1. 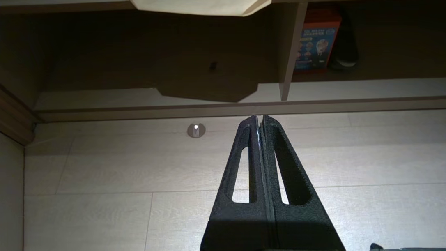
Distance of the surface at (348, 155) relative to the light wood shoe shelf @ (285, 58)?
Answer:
350 millimeters
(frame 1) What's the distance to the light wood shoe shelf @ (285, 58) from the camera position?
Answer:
700 millimeters
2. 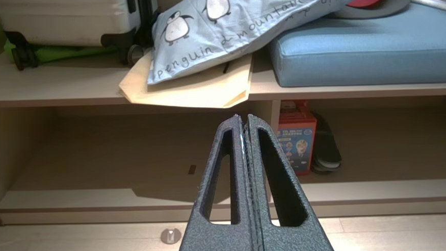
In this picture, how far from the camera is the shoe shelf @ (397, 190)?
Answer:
965 millimeters
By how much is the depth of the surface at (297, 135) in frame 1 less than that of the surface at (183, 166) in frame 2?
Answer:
235 millimeters
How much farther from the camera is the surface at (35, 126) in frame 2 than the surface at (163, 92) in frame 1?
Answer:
277 millimeters
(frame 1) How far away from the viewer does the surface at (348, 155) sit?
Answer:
782 millimeters
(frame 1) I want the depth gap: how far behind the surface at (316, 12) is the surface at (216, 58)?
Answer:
193 millimeters
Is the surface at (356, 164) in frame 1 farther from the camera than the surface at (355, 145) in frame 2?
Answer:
no
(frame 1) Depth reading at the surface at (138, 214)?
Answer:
745 millimeters
